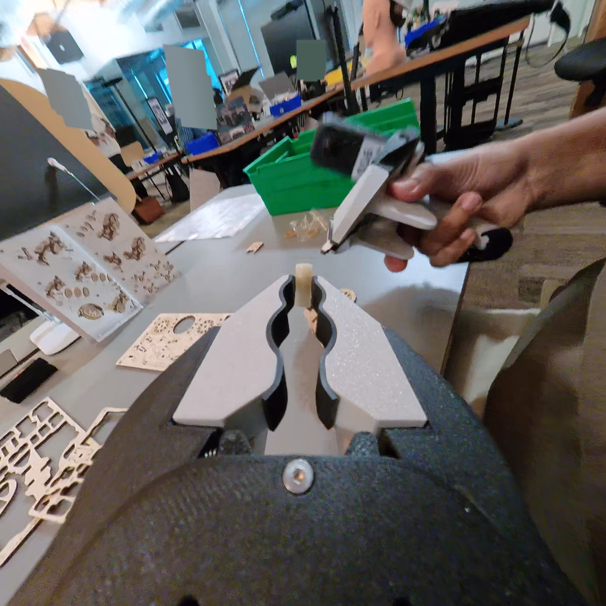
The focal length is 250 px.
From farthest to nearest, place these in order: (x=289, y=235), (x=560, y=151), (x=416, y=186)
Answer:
(x=289, y=235) > (x=560, y=151) > (x=416, y=186)

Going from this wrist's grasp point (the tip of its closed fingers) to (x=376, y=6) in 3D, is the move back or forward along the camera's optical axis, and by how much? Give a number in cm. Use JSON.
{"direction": "forward", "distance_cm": 104.2}

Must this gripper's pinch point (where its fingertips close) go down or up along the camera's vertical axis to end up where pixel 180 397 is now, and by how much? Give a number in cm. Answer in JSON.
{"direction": "down", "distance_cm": 4.0}

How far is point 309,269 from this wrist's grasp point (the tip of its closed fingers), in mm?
10

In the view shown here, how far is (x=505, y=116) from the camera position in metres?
2.47

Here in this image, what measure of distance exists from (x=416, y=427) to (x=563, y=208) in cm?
197.1

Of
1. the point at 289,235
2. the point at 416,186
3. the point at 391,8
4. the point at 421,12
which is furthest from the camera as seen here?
the point at 421,12

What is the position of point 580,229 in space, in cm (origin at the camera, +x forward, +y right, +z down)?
(122.7, 134.0, -35.6)

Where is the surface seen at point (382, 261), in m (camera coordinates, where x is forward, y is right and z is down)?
(0.318, 0.100, -0.051)

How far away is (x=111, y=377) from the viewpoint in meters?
0.32

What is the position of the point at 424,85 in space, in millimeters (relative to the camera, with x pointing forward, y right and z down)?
(1366, 654, -1168)

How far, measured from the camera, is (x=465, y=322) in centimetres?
30.1

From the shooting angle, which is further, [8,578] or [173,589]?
[8,578]

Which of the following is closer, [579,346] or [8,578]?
[579,346]

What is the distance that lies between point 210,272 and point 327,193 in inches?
10.00

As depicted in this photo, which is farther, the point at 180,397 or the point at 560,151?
the point at 560,151

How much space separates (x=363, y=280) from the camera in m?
0.30

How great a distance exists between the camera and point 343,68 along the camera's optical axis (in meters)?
1.06

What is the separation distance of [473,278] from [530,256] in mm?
284

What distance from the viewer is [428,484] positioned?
0.161 ft

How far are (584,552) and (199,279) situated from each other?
469mm

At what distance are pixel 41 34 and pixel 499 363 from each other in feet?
23.63

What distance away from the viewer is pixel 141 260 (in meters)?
0.43

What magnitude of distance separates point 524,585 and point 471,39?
1734mm

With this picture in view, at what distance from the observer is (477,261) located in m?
0.21

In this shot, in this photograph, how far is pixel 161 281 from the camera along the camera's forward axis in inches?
17.62

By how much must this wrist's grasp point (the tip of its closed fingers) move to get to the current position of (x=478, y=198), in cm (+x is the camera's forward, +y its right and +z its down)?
(3.1, 12.6, -6.1)
